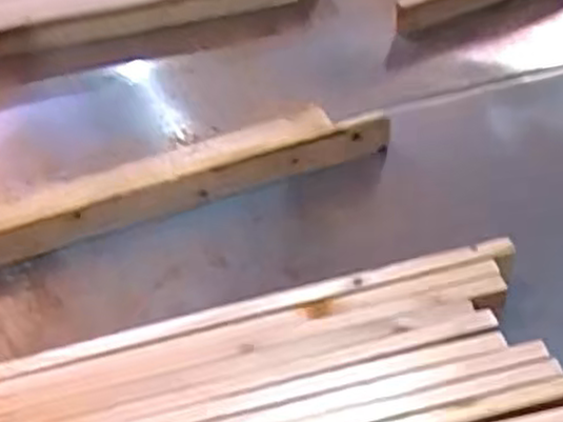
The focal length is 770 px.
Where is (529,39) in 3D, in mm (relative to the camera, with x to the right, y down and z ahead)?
(265, -183, 825)

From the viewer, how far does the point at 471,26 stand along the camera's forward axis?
0.906m

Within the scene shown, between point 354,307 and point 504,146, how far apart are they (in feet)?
0.853

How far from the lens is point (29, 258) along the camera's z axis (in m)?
0.686

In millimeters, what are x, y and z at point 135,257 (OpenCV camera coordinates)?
(-130, 41, 686)

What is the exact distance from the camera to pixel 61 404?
0.552 meters

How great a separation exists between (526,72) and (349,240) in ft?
0.950

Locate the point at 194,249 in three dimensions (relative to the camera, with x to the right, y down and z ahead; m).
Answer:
(-0.078, 0.035, 0.693)

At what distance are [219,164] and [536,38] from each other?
373 mm

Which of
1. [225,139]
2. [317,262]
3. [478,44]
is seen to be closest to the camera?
[317,262]

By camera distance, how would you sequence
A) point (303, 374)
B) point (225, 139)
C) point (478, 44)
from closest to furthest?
point (303, 374) < point (225, 139) < point (478, 44)

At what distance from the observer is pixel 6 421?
548 mm

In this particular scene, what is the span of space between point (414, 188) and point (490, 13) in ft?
0.969

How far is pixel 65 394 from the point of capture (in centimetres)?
56.0

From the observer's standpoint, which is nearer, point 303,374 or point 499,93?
point 303,374

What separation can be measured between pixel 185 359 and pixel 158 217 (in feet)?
0.599

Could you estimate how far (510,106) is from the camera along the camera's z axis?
777 millimetres

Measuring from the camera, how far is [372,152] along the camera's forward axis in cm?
73.8

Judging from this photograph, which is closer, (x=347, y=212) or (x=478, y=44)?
(x=347, y=212)

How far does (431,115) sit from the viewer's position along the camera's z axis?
792mm

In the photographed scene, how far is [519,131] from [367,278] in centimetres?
25.4

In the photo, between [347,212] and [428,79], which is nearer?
[347,212]

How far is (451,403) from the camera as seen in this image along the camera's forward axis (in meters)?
0.529
